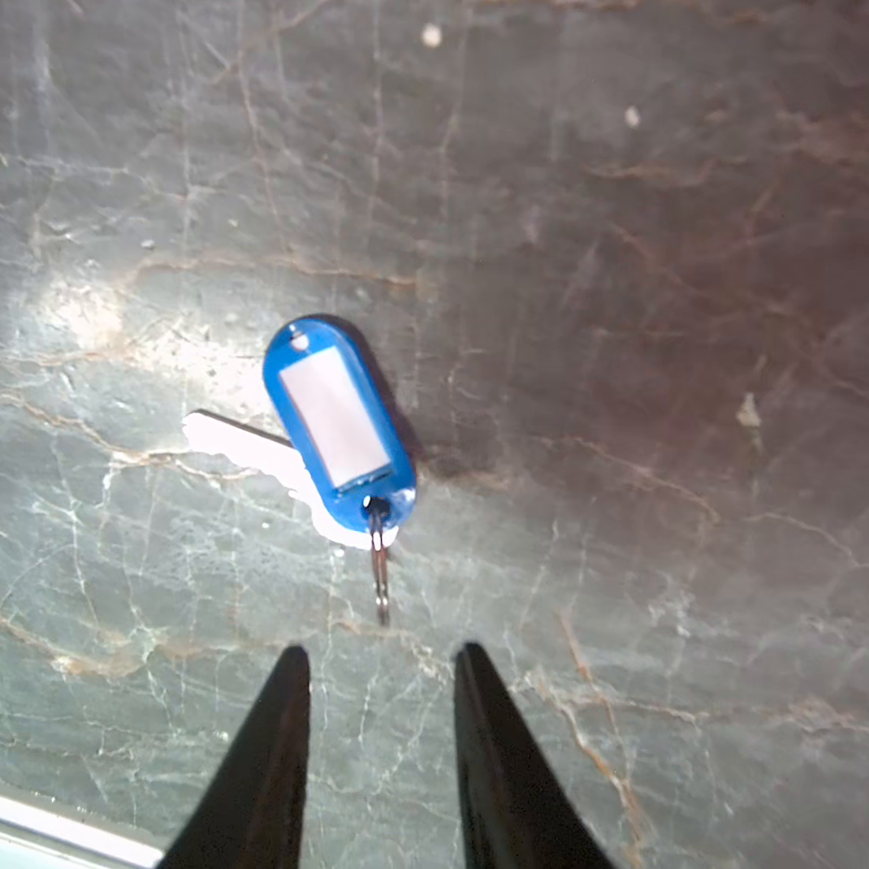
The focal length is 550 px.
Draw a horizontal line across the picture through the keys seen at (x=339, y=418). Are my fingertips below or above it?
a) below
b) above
a) below
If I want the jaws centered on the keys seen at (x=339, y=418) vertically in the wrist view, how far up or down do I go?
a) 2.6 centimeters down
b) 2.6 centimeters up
b) 2.6 centimeters up
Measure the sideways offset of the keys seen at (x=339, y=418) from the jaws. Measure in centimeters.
0.9 centimeters left
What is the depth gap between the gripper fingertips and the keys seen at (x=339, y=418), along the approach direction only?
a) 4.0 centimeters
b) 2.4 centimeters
a) 4.0 centimeters
